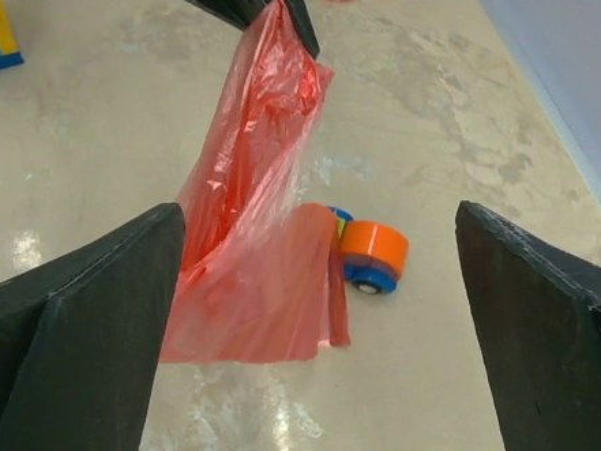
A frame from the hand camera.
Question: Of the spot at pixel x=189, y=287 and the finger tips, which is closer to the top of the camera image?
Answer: The finger tips are nearer the top of the camera image than the spot at pixel x=189, y=287.

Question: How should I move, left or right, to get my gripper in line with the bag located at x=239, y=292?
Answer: It's left for the bag located at x=239, y=292.

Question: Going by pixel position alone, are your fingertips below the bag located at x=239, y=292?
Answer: No.

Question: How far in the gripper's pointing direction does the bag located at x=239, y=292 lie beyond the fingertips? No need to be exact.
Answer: 0.01 meters or so.

